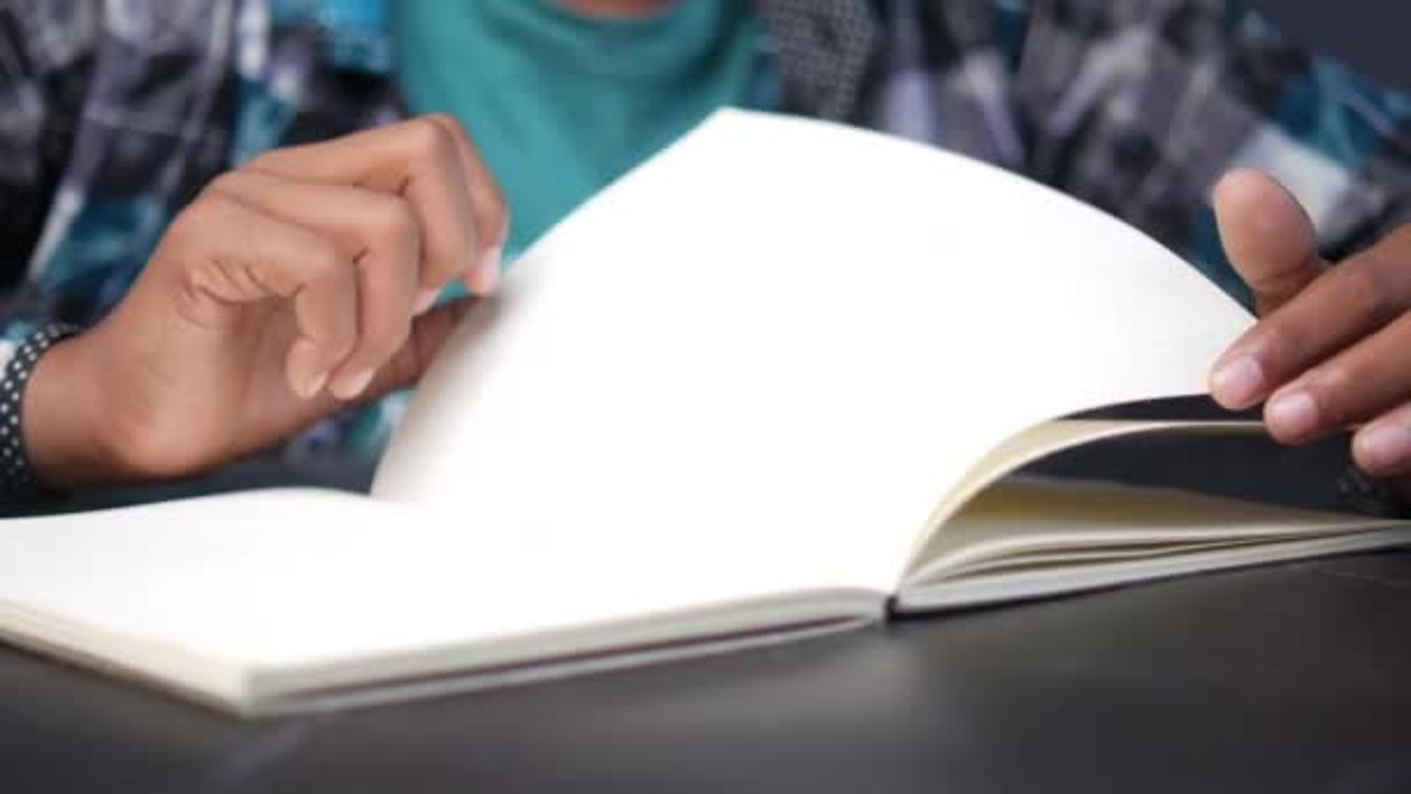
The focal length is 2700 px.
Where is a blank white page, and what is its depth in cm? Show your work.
Pixel: (792, 342)
Edges: (409, 419), (1196, 272)
Apparent span = √((1196 − 409)² + (419 − 272)²) = 801 px
Real span ≈ 18.0 cm
Distance = focal length × real span / apparent span = 2700 × 18.0 / 801 = 60.7 cm
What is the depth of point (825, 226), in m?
0.628
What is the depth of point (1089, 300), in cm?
59.2
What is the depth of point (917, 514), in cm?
54.8
